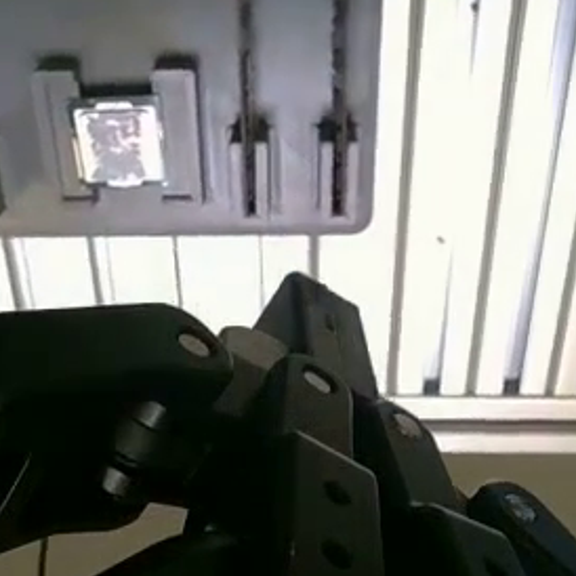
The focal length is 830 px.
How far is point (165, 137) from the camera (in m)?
0.337
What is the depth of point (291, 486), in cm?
8.8
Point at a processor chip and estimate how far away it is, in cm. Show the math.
Location: (118, 131)
Opposite edges: (114, 101), (122, 185)
Apparent size = sqrt((122 - 114)^2 + (185 - 101)^2) = 84 px
Real size: about 3.4 cm
Distance from the camera = focal length * real size / apparent size = 830 * 3.4 / 84 = 33.6 cm
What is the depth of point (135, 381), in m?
0.100
